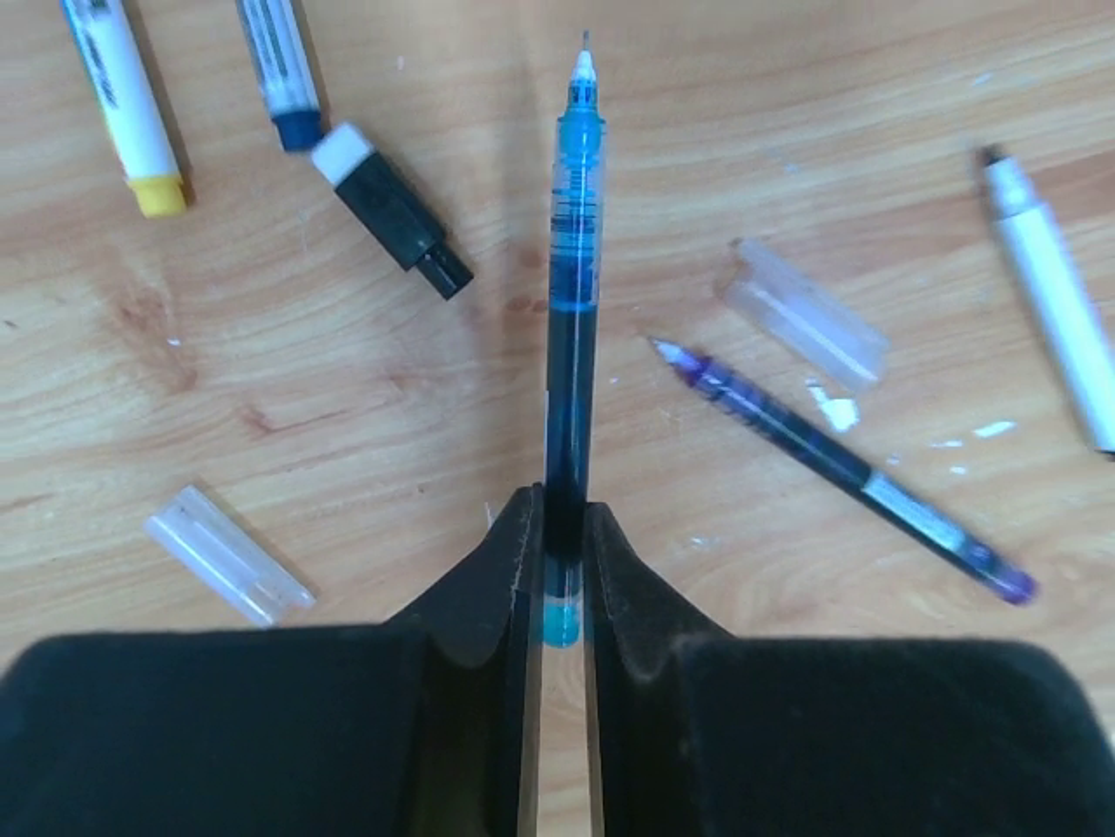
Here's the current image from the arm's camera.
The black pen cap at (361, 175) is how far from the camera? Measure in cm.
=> 14.2 cm.
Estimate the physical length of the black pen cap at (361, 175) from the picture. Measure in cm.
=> 4.1 cm.
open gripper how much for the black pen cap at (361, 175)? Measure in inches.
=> 0.5 in.
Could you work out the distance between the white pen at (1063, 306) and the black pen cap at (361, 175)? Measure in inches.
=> 6.4 in.
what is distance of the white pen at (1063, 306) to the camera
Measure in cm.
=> 15.7 cm.
